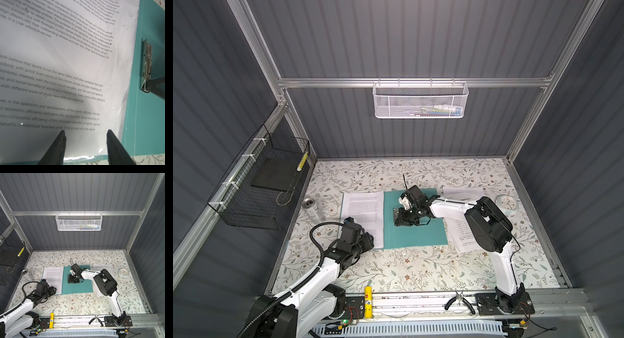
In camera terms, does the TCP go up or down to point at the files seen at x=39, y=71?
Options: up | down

up

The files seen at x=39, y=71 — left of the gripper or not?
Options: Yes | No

Yes

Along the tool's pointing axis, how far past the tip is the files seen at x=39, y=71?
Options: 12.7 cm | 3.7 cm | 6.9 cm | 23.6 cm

3.7 cm

